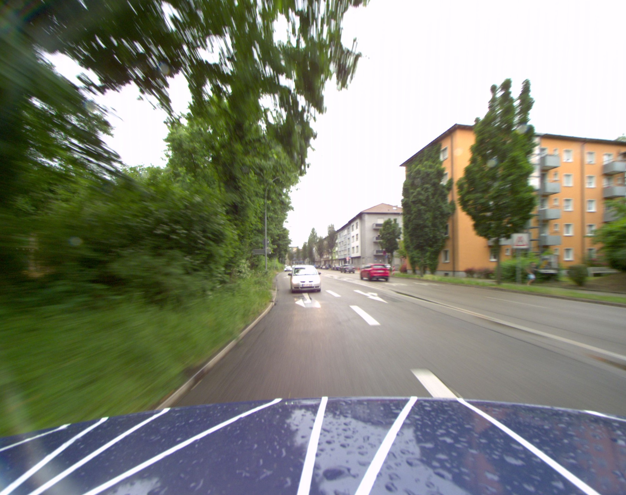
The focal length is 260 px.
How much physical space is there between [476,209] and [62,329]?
58.2 ft

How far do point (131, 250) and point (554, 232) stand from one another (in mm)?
37728

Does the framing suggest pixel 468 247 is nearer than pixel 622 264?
No

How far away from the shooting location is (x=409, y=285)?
18.3 metres

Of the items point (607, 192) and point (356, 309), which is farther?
point (607, 192)

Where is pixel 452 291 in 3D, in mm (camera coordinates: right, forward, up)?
(8274, 14944, -2566)

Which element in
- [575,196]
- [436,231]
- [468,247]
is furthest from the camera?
[575,196]

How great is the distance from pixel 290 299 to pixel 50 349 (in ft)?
32.5

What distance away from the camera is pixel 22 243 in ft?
16.0

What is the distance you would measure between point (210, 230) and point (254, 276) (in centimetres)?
1362

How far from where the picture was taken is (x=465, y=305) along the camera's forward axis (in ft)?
31.0

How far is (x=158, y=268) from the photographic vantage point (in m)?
6.09

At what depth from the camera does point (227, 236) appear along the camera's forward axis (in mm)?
7777

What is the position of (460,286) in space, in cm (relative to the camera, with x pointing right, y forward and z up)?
(1043, 1789, -275)

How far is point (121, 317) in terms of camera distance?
484 centimetres

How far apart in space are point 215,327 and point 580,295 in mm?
14707

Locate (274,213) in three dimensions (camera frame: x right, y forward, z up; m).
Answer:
(-3.51, 25.31, 3.14)

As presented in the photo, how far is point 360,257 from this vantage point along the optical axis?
65327mm

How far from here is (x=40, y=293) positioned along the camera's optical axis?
562 cm

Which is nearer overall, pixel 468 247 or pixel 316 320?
pixel 316 320

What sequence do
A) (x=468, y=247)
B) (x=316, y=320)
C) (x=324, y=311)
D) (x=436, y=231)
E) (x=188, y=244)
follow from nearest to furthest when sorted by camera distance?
(x=188, y=244), (x=316, y=320), (x=324, y=311), (x=436, y=231), (x=468, y=247)

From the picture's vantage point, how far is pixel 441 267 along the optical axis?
94.1 feet

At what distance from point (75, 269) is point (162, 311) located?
2853mm
